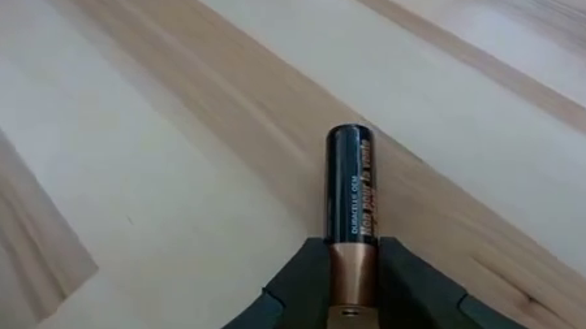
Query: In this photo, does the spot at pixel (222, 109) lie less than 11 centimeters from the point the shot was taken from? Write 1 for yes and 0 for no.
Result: 0
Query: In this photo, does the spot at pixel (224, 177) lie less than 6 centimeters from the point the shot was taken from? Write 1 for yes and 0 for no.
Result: 0
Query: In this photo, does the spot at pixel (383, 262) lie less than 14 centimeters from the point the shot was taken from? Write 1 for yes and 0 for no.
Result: 1
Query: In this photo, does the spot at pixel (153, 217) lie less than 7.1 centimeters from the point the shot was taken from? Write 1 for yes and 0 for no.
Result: 0
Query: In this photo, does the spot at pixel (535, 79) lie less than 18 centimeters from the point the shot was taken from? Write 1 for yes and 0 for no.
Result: 1
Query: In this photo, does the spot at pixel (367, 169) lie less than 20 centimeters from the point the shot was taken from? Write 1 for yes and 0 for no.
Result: 1
